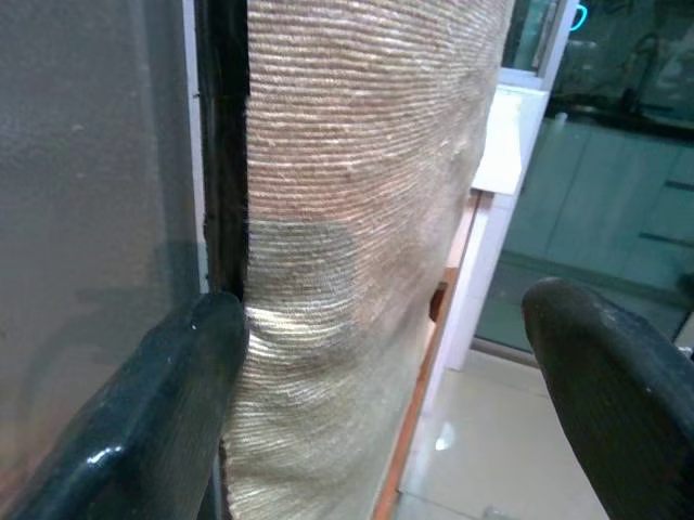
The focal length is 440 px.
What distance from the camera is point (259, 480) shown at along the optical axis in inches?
5.12

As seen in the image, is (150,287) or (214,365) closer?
(214,365)

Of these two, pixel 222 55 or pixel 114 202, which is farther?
pixel 114 202

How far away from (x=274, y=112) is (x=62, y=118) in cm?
5.0

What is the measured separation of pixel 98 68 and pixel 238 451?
0.315 feet

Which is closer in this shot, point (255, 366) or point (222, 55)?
point (222, 55)

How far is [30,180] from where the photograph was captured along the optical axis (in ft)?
0.340

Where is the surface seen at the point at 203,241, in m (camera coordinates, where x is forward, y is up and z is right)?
(0.111, 0.005, -0.037)

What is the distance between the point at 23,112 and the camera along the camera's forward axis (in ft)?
0.309

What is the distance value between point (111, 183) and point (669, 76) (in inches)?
48.24

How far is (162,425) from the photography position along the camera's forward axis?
0.061 metres

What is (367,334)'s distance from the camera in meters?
0.132

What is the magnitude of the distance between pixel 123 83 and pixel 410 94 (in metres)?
0.064

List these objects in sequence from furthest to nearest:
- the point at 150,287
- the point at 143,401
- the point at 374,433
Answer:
1. the point at 374,433
2. the point at 150,287
3. the point at 143,401

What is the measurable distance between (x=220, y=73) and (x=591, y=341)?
0.265 ft

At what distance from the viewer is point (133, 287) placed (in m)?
0.116

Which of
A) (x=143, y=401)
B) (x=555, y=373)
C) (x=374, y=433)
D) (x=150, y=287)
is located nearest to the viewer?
(x=143, y=401)

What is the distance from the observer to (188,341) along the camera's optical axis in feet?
0.235

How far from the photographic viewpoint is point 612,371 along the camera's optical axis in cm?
7.0

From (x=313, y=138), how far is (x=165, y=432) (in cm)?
5.9

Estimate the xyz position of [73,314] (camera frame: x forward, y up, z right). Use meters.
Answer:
(0.124, -0.015, -0.078)

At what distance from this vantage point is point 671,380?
6.2 cm

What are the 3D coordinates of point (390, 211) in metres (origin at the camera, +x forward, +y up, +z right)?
(0.114, 0.012, 0.010)
